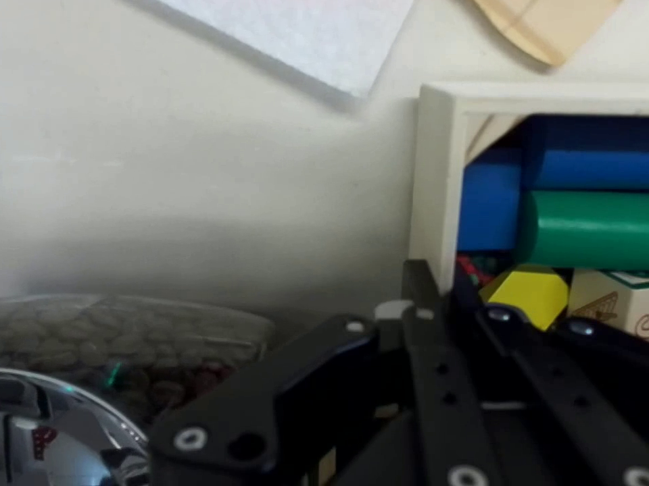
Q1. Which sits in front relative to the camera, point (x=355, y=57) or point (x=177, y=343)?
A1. point (x=177, y=343)

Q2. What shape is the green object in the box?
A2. A cylinder

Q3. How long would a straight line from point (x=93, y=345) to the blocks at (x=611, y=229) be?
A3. 6.8 inches

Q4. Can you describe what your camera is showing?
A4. Your black gripper is over a pale surface, beside a white-edged box of colorful blocks, with clear containers at the lower left and a white sheet near the top.

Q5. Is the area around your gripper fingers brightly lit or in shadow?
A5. It is mostly in dark shadow, while the surface farther away is brighter.

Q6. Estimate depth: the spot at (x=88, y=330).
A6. 6.3 inches

